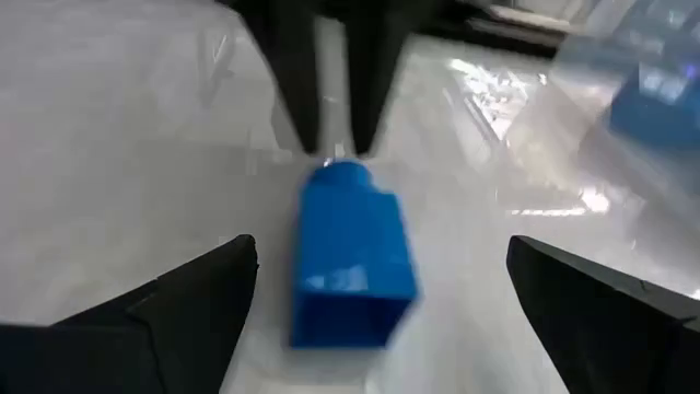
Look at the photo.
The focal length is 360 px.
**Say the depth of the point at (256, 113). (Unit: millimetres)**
192

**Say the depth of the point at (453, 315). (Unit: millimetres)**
126

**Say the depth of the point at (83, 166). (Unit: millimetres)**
139

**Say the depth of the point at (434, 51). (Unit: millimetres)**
320

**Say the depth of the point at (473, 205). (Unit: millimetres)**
173

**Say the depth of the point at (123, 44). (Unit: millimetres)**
217

